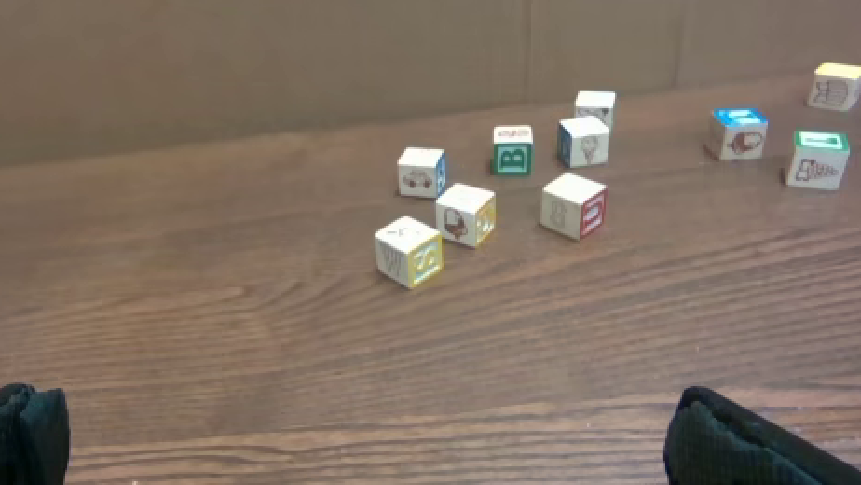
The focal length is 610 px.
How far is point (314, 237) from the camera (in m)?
0.448
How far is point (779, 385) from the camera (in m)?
0.285
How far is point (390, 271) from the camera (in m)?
0.389
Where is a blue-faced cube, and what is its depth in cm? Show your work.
Position in the image: (737, 140)
Edges: (737, 109), (737, 159)
Apparent size = 159 - 109 = 50 px
Actual size ≈ 3.8 cm
Depth = focal length * actual size / apparent size = 610 * 3.8 / 50 = 46.4 cm
